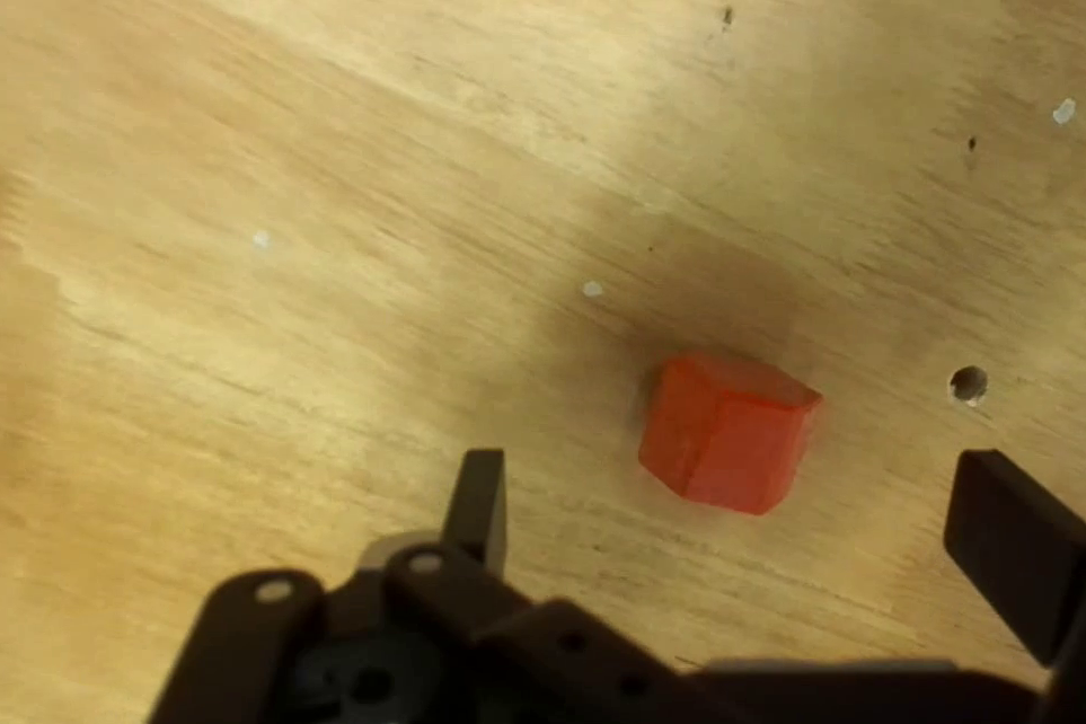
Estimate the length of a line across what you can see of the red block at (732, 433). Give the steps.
True size ≈ 3.8 cm
Edge pixels: (648, 402), (801, 459)
Size in pixels = √((801 - 648)² + (459 - 402)²) = 163 px
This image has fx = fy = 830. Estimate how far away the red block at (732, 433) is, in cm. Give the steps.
Distance = focal length × true size / size in pixels = 830 × 3.8 / 163 = 19.3 cm
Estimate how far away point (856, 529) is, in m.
0.232
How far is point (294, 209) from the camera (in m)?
0.205
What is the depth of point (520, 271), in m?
0.209
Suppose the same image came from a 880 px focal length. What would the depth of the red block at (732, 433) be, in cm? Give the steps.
Distance = focal length × true size / size in pixels = 880 × 3.8 / 163 = 20.5 cm
